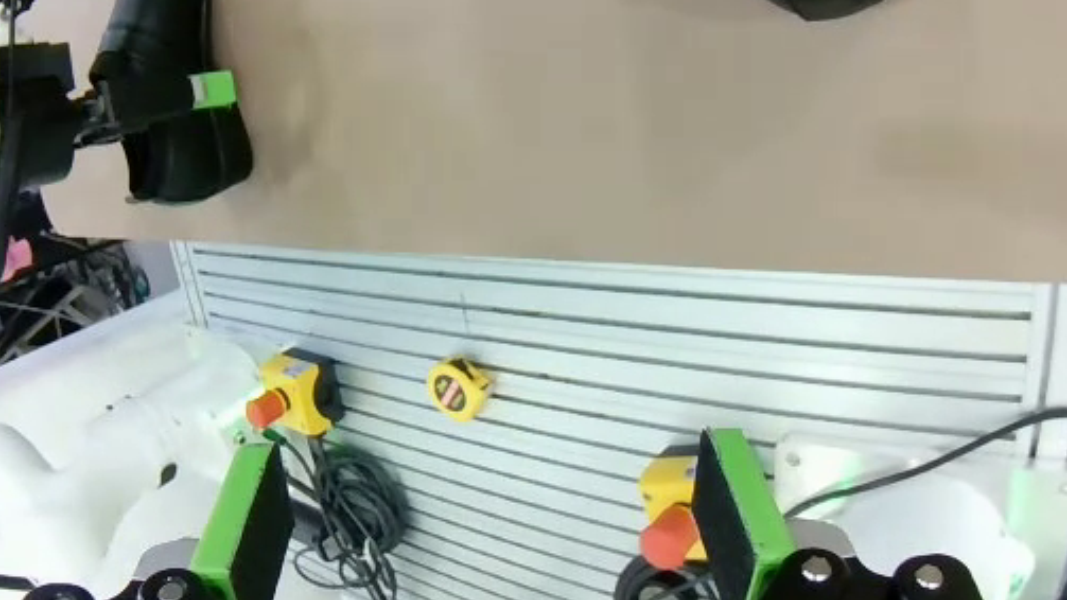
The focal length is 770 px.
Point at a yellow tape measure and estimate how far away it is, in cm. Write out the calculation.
Pixel: (459, 386)
Endpoints: (435, 369), (479, 406)
Size in the image = √((479 - 435)² + (406 - 369)²) = 57 px
True size ≈ 5.6 cm
Distance = focal length × true size / size in the image = 770 × 5.6 / 57 = 75.6 cm
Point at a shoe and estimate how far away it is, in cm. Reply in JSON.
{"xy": [194, 155], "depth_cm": 55.3}
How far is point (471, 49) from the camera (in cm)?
43.9
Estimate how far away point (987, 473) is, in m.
0.44
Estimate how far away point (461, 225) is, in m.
0.49
